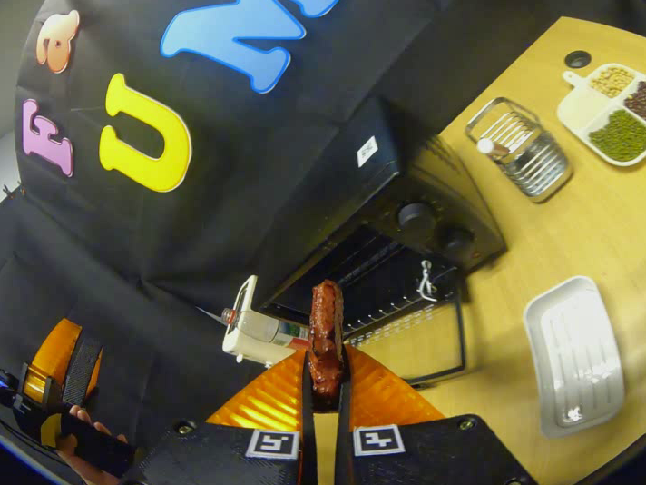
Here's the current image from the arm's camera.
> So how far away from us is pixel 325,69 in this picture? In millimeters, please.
423 mm
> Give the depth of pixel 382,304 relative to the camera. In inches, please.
15.1 in
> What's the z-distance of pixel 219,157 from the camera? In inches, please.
23.2 in
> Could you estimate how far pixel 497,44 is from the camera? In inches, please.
12.5 in
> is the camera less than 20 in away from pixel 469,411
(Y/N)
Y
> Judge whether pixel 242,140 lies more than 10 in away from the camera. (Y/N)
Y
